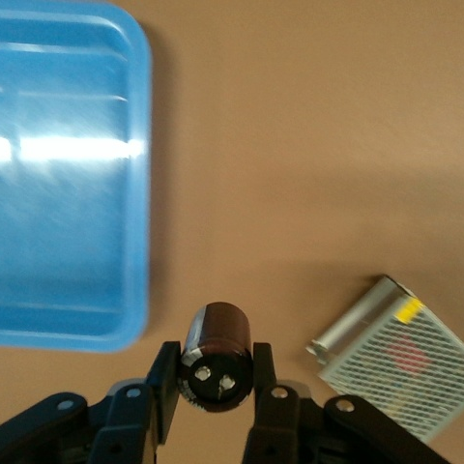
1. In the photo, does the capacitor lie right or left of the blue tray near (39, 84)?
right
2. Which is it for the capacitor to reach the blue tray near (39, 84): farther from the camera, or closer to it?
farther
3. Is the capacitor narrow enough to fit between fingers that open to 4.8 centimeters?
yes
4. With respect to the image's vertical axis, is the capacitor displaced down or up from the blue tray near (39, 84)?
down
